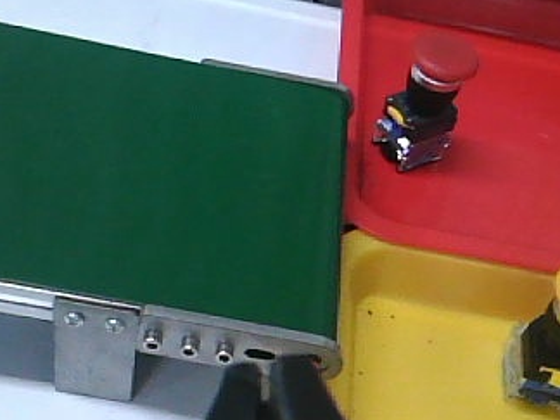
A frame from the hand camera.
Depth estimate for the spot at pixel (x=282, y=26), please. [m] 0.573 meters
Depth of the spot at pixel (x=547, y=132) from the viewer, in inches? 21.5 inches
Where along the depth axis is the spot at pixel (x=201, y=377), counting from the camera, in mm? 391 millimeters
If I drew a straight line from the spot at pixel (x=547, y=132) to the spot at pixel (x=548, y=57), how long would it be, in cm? 7.9 centimeters
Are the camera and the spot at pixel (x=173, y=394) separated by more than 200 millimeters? Yes
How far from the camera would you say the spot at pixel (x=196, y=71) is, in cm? 42.0 centimeters
